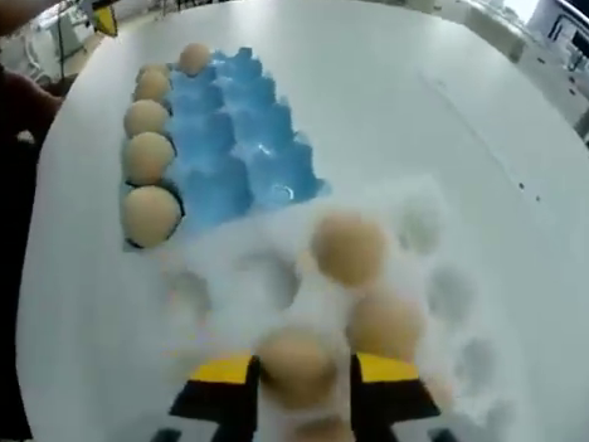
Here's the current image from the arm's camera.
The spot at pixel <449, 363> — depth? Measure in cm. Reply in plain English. The spot at pixel <449, 363> lies at roughly 12.0 cm from the camera.
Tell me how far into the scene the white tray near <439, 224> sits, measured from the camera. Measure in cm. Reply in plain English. The z-distance from the camera to the white tray near <439, 224> is 16.9 cm.
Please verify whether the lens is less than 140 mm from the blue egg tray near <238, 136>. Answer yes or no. no
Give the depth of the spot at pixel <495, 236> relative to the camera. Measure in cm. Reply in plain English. The spot at pixel <495, 236> sits 19.5 cm from the camera.
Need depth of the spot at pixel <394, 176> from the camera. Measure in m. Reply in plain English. The range from the camera to the spot at pixel <394, 176> is 0.216 m.
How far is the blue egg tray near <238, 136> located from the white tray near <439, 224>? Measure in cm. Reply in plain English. The distance from the blue egg tray near <238, 136> to the white tray near <439, 224> is 16.1 cm.
